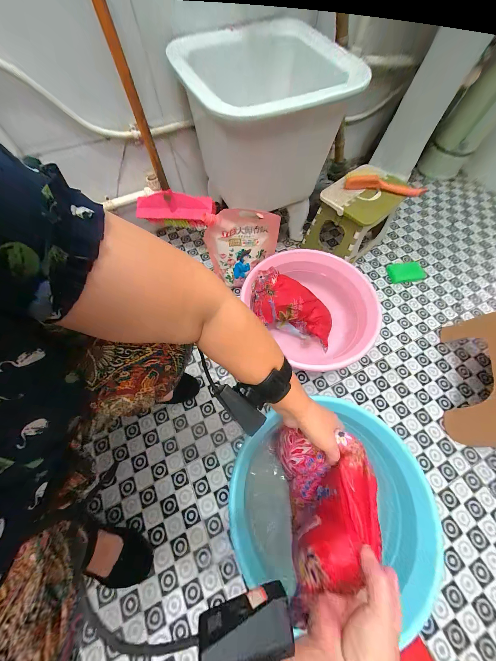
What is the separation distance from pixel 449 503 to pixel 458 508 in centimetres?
1.8

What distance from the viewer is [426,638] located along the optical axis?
388mm

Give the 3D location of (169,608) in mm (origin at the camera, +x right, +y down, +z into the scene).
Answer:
(-150, 533, 406)

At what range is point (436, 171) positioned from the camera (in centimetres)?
94.5

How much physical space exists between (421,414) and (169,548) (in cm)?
66.6

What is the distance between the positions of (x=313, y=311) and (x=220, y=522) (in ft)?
1.720

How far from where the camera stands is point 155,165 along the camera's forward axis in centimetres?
55.0

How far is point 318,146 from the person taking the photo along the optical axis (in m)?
0.535

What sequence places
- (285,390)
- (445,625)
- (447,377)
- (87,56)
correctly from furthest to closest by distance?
(447,377) > (87,56) > (445,625) > (285,390)

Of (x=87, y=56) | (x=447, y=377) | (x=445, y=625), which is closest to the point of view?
(x=445, y=625)

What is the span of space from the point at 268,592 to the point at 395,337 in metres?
0.666

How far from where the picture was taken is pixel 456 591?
413 mm

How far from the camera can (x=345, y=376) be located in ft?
1.925

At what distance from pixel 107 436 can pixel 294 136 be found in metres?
0.833

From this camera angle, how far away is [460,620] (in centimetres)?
39.6

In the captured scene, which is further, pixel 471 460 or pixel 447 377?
pixel 447 377

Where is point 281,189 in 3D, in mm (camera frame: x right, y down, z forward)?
(101, -421, 635)

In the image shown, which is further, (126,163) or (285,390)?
(126,163)

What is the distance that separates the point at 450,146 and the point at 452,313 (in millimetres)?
704

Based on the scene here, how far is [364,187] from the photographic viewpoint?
2.024 feet

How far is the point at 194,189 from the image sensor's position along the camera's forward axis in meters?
0.727

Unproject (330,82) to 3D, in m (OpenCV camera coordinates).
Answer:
(0.174, -0.526, 0.449)
